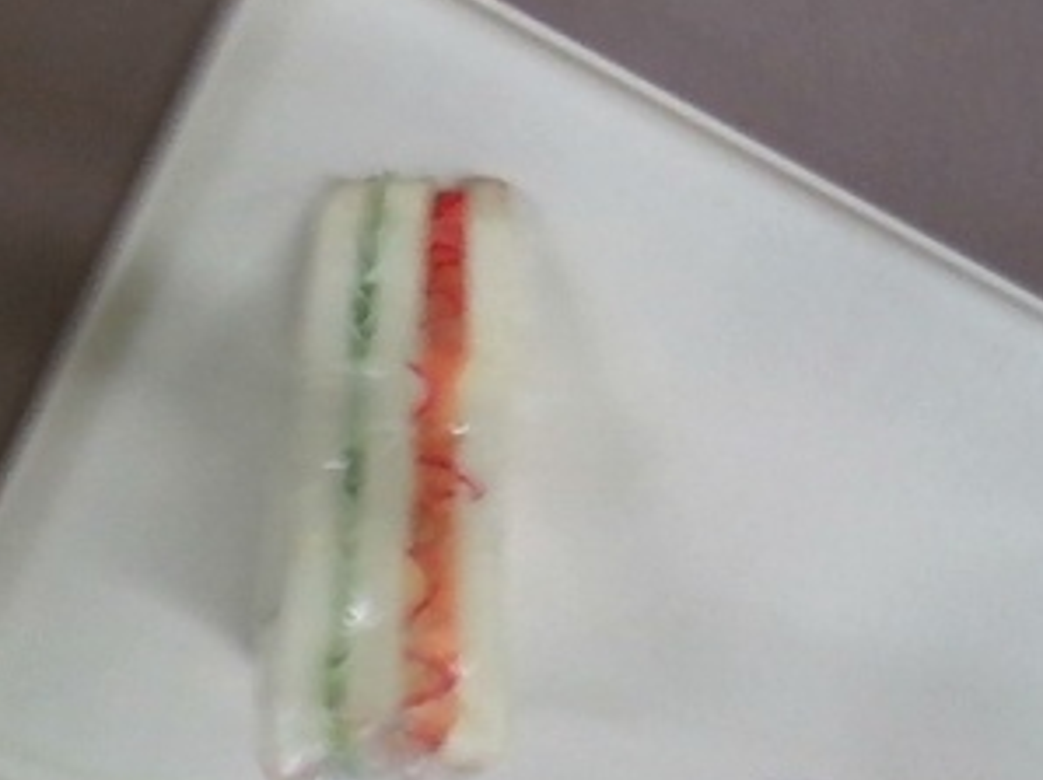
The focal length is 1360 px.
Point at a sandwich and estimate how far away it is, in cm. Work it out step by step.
Location: (397, 487)
Edge pixels: (286, 483), (510, 496)
Size in the image = √((510 − 286)² + (496 − 483)²) = 224 px
Actual size ≈ 5.1 cm
Depth = focal length × actual size / size in the image = 1360 × 5.1 / 224 = 31.0 cm
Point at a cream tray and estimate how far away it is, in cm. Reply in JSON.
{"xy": [904, 508], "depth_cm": 39.0}
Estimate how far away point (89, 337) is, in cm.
35.5
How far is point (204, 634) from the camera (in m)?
0.38
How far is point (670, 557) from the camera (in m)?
0.39
